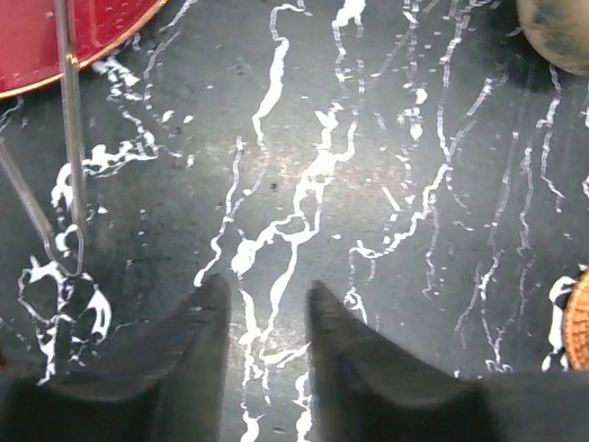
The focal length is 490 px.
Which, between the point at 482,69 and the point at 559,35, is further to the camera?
the point at 482,69

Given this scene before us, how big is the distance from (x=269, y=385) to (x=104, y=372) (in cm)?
22.9

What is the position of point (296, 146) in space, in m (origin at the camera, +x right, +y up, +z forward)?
(0.001, 0.044, 0.291)

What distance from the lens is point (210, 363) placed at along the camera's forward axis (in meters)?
0.100

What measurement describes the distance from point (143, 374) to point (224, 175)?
0.214 m

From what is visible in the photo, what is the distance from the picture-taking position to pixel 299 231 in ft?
0.962

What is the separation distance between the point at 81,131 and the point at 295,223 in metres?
0.131

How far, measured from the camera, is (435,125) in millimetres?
309

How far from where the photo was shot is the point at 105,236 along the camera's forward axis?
0.887 ft

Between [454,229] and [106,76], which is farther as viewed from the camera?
[454,229]

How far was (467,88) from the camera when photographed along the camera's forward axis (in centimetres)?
31.2

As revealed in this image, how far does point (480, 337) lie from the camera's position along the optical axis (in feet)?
1.054

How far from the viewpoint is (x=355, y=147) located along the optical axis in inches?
11.76

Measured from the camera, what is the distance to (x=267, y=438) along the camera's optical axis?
0.294 meters

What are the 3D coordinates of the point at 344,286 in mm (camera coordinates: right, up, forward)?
(30, -41, 301)

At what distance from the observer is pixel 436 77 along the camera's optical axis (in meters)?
0.308

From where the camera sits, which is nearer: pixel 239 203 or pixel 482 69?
pixel 239 203

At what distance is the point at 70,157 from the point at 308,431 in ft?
0.702

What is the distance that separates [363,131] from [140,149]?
0.132m

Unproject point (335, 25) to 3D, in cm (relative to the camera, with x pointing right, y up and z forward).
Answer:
(2.4, 11.6, 29.3)

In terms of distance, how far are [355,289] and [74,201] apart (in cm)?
17.2
